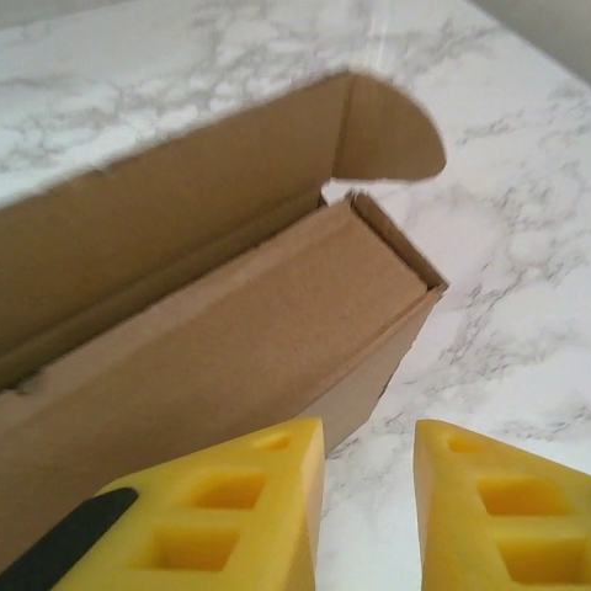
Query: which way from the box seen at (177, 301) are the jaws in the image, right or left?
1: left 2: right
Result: 2
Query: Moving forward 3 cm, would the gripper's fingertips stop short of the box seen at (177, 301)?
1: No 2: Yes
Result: 2
